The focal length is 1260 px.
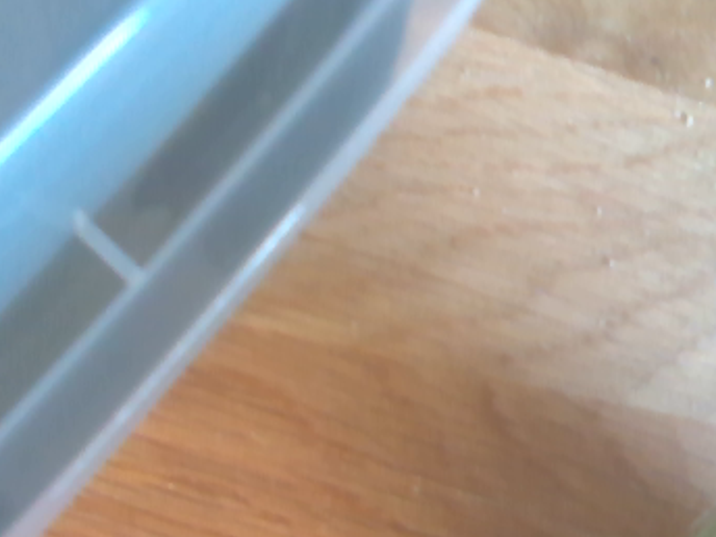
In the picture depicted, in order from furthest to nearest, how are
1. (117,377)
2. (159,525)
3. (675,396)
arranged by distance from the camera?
(675,396), (159,525), (117,377)

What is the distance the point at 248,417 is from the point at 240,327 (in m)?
0.011

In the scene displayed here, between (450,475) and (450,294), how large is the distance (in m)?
0.025

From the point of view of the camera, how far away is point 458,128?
178 millimetres

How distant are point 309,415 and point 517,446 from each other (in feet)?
0.106

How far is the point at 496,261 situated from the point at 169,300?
0.256 feet

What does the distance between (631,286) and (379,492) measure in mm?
52

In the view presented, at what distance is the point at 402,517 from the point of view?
0.543ft

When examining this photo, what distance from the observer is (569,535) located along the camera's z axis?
178 mm

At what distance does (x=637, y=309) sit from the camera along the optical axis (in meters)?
0.189

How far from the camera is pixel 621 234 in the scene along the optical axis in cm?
19.0

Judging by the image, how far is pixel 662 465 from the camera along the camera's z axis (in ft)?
0.614

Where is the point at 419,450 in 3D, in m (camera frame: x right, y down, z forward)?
(0.008, 0.024, 0.168)

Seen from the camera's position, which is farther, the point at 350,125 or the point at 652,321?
the point at 652,321

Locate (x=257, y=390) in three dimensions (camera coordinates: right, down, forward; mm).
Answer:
(-13, 15, 158)

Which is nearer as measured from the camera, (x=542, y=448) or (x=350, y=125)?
(x=350, y=125)

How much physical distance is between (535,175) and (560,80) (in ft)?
0.051

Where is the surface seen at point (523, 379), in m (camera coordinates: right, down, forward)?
(0.023, 0.016, 0.178)

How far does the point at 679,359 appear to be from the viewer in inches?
7.54

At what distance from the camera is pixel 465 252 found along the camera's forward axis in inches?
6.93

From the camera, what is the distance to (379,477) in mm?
165

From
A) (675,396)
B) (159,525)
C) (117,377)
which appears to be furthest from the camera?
(675,396)
